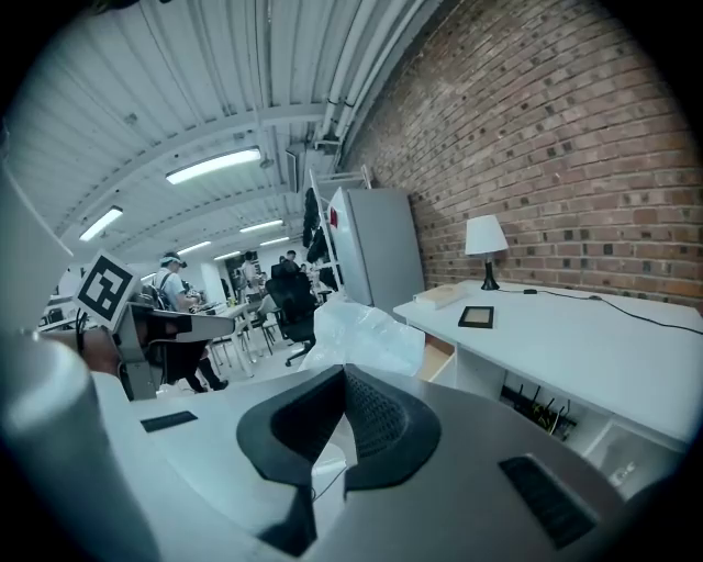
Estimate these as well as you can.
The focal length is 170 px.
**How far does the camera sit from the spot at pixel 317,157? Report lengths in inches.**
About 78.7 inches.

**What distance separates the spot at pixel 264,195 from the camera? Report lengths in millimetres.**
About 2900 millimetres.

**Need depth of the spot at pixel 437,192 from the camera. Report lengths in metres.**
I'd say 1.002 metres.

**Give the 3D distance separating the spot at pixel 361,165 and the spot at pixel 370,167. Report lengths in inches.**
About 8.9 inches apart.

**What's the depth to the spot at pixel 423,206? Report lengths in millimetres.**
Maybe 1172 millimetres.

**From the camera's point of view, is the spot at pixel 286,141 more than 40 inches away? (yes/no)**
Yes

